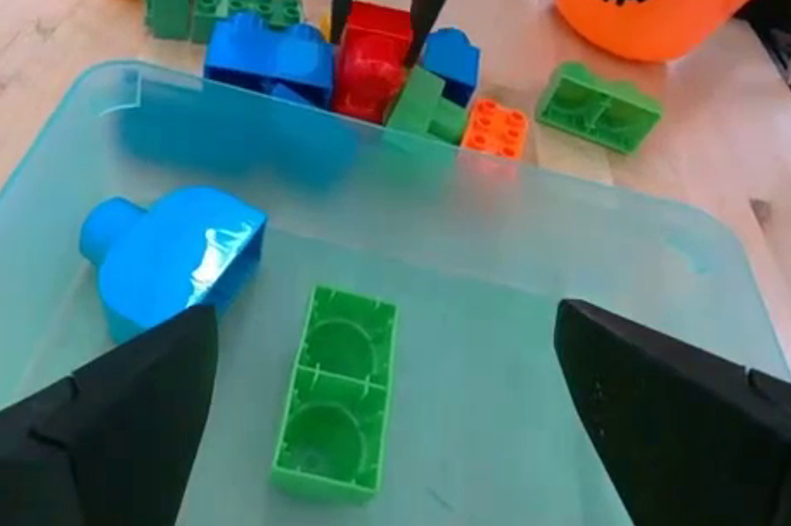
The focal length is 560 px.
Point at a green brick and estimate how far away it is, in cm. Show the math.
Pixel: (591, 106)
Opposite edges: (547, 87), (651, 129)
Size in the image = sqrt((651 - 547)**2 + (129 - 87)**2) = 112 px
True size ~ 6.5 cm
Depth = focal length * true size / size in the image = 560 * 6.5 / 112 = 32.5 cm
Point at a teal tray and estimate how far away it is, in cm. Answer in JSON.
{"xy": [468, 236], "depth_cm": 27.3}
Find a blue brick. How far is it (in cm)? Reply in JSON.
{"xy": [452, 54], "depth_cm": 31.5}
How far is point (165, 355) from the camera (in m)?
0.082
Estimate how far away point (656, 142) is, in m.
0.358
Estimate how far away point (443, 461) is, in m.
0.206
